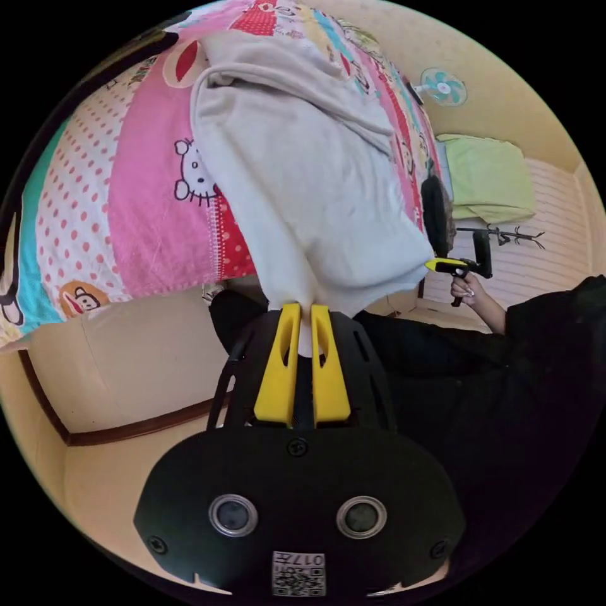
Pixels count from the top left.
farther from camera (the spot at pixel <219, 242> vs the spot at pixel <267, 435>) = spot at pixel <219, 242>
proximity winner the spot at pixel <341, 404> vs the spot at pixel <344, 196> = spot at pixel <341, 404>
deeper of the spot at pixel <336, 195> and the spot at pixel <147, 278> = spot at pixel <336, 195>
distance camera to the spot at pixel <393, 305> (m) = 2.050
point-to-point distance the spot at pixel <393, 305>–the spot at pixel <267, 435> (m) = 2.280
